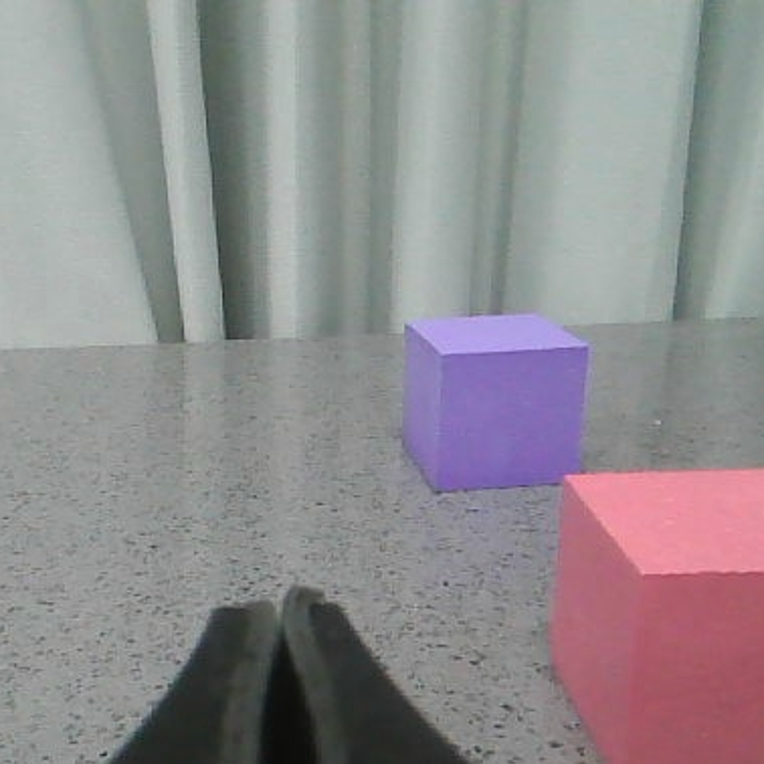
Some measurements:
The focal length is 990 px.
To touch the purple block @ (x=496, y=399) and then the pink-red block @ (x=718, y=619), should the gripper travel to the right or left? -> right
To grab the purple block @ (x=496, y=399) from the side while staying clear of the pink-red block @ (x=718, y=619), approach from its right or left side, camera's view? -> left
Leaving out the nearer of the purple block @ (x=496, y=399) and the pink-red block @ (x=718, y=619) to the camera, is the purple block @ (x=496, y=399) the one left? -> yes
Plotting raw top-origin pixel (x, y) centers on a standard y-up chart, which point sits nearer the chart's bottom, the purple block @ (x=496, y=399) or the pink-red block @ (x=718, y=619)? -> the purple block
